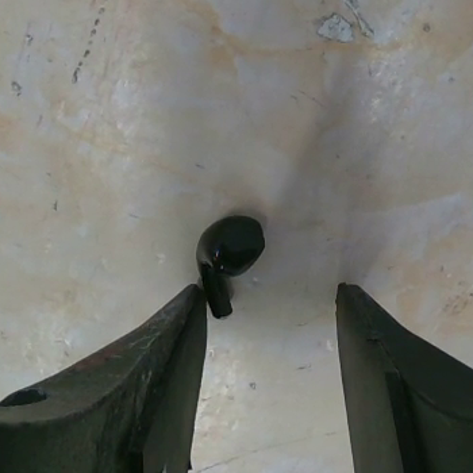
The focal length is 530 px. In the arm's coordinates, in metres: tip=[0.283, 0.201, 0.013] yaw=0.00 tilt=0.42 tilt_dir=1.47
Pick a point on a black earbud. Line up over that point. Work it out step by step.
Black earbud: pixel (229, 250)
Where the gripper would land: (274, 288)
Error right in the image ≈ -0.012 m
Error up in the image ≈ 0.016 m
Image right, in the arm's axes = (cos(yaw), sin(yaw)) = (cos(0.00), sin(0.00)) = (1.000, 0.000)
Image up, in the arm's axes = (-sin(yaw), cos(yaw)) = (0.000, 1.000)
Move = error right × image right + error up × image up = -0.012 × (1.000, 0.000) + 0.016 × (0.000, 1.000) = (-0.012, 0.016) m
Goal = tip + move = (0.283, 0.201) + (-0.012, 0.016) = (0.271, 0.217) m
Distance to move = √((-0.012)² + 0.016²) = 0.02000 m
Lined up before moving (within 0.02 m)? 0.02000 ≥ 0.02, so no
